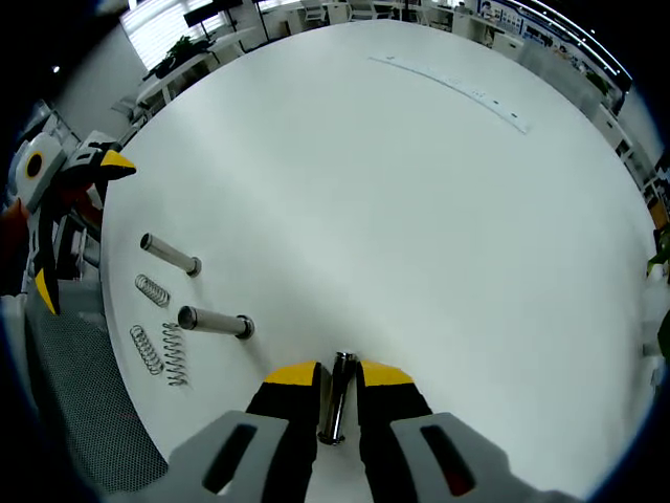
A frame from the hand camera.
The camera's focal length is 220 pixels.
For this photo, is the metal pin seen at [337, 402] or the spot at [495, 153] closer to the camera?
The metal pin seen at [337, 402].

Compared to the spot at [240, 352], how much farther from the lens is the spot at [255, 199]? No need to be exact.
4 cm.

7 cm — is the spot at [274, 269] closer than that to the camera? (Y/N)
N.

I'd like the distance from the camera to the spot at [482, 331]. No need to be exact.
12 cm.

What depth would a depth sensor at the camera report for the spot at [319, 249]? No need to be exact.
16 cm.

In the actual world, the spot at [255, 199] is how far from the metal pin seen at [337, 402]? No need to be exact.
17 cm.

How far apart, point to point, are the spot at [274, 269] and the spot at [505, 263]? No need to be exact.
17 cm.

